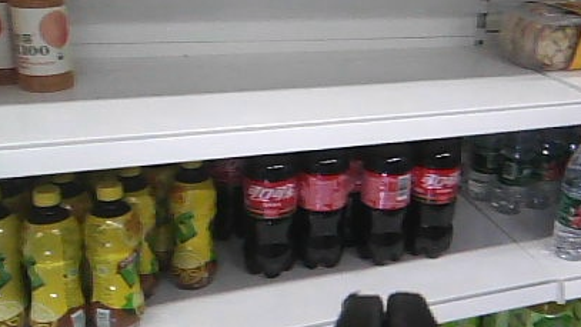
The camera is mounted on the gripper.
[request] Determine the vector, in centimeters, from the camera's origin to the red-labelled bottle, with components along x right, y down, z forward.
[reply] (8.3, 0.5, 107.0)
